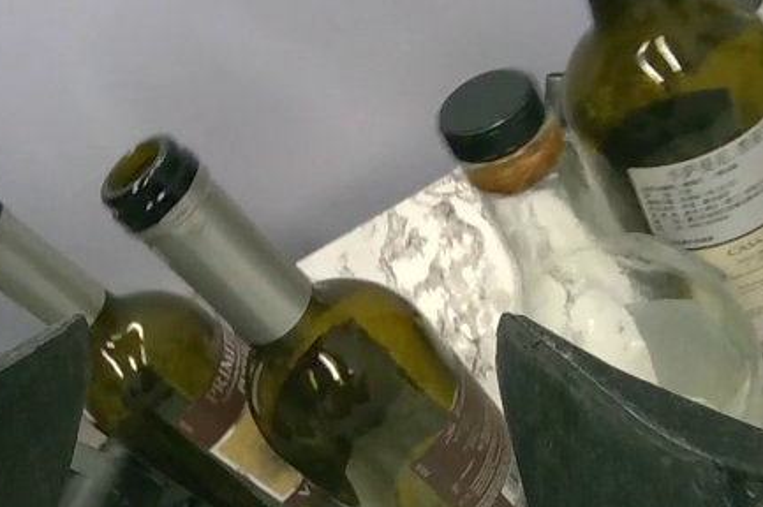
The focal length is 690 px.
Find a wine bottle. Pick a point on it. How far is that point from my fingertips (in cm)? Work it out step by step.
Where the fingertips would meet: pixel (290, 335), depth ≈ 14.9 cm
Wine bottle: pixel (360, 396), depth ≈ 22.8 cm
Ahead = object depth - fingertip depth = 22.8 - 14.9 = 7.9 cm
Right of the fingertips ≈ 2.0 cm
Down from the fingertips ≈ 3.1 cm
Total distance = √(ahead² + right² + down²) = √(7.9² + 2.0² + 3.1²) = 8.7 cm
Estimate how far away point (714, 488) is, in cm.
6.6
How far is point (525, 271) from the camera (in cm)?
21.4
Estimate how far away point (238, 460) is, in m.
0.332
